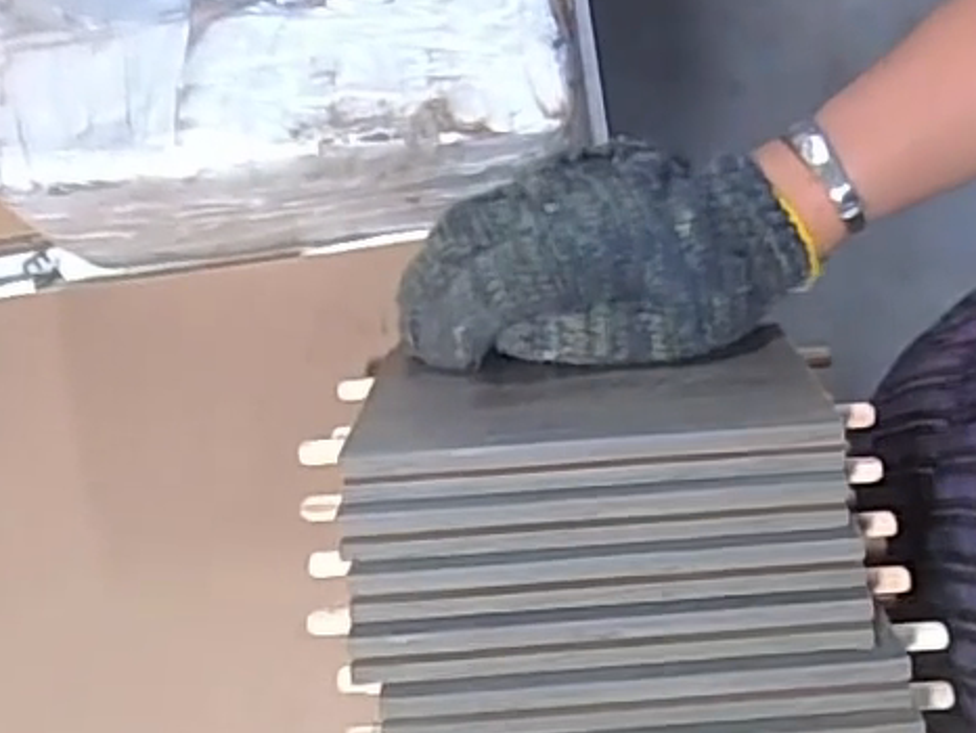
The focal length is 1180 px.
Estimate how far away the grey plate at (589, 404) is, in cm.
40.2
